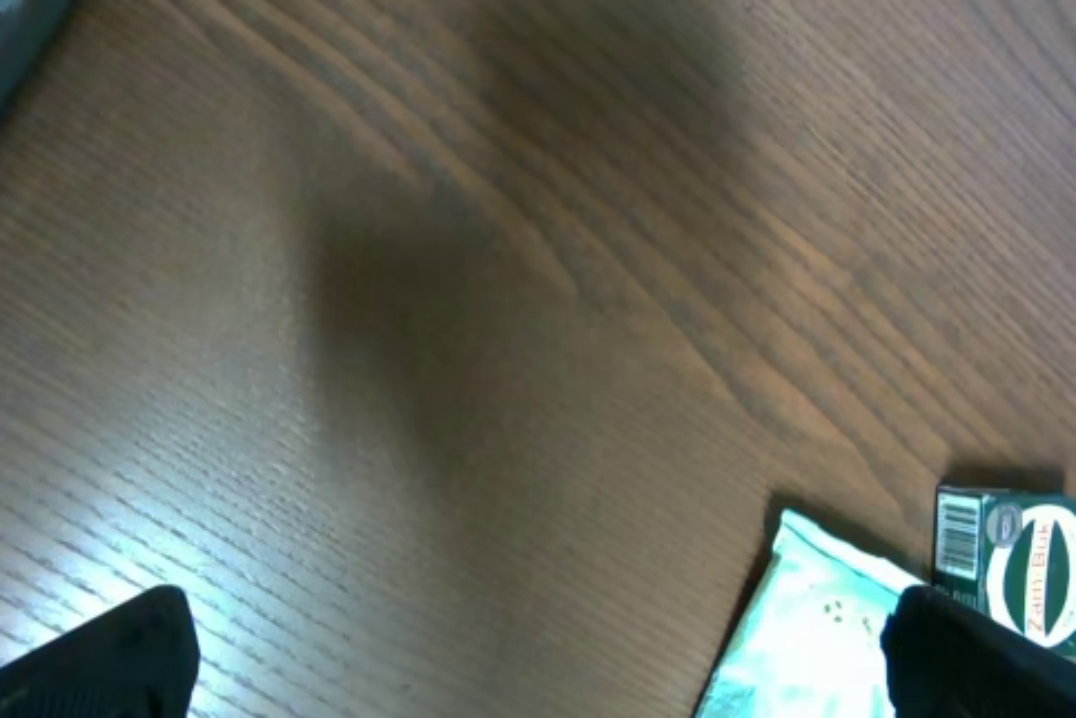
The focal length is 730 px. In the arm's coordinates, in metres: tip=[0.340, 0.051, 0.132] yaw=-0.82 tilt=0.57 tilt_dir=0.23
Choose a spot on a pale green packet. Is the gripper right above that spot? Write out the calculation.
Pale green packet: pixel (798, 710)
Going straight down, the gripper lands at: (394, 489)
Offset right in the image: about 0.131 m
Offset up in the image: about -0.073 m
Image right, in the arm's axes = (cos(yaw), sin(yaw)) = (cos(-0.82), sin(-0.82)) = (0.682, -0.731)
Image up, in the arm's axes = (-sin(yaw), cos(yaw)) = (0.731, 0.682)
Move = offset right * image right + offset up * image up = 0.131 * (0.682, -0.731) + (-0.073) * (0.731, 0.682) = (0.036, -0.146) m
Goal = tip + move = (0.340, 0.051) + (0.036, -0.146) = (0.376, -0.095) m
Distance to move = sqrt(0.036^2 + (-0.146)^2) = 0.150 m
Lined up (within 0.02 m)? 0.150 >= 0.02, so no
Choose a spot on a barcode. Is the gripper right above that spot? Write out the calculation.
Barcode: pixel (956, 542)
Going straight down, the gripper lands at: (394, 489)
Offset right in the image: about 0.215 m
Offset up in the image: about -0.025 m
Image right, in the arm's axes = (cos(yaw), sin(yaw)) = (cos(-0.82), sin(-0.82)) = (0.682, -0.731)
Image up, in the arm's axes = (-sin(yaw), cos(yaw)) = (0.731, 0.682)
Move = offset right * image right + offset up * image up = 0.215 * (0.682, -0.731) + (-0.025) * (0.731, 0.682) = (0.128, -0.174) m
Goal = tip + move = (0.340, 0.051) + (0.128, -0.174) = (0.468, -0.123) m
Distance to move = sqrt(0.128^2 + (-0.174)^2) = 0.216 m
Lined up (within 0.02 m)? 0.216 >= 0.02, so no
